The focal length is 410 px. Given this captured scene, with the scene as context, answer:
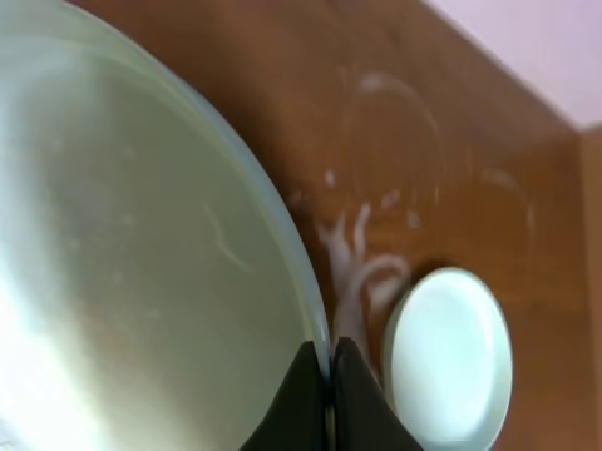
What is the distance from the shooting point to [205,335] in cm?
11.2

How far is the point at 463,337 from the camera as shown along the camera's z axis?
17.17 inches

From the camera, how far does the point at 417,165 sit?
0.447m

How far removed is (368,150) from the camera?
410 mm

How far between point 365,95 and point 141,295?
360 millimetres

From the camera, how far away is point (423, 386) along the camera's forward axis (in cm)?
39.2

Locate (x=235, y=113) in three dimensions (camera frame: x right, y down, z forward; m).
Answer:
(-0.054, -0.092, 0.335)

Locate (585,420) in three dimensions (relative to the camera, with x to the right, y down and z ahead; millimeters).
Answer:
(399, 274, 551)

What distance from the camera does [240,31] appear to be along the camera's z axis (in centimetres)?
35.2

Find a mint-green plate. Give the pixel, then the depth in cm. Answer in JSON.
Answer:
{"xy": [108, 251], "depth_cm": 12.0}

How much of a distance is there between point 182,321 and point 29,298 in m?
0.057

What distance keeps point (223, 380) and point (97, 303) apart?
0.153ft

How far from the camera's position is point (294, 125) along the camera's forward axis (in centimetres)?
36.5

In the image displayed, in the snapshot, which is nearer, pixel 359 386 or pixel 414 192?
pixel 359 386

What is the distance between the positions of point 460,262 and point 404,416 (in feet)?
0.598

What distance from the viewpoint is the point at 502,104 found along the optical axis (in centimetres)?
57.2

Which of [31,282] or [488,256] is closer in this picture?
[31,282]

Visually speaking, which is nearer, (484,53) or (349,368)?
(349,368)
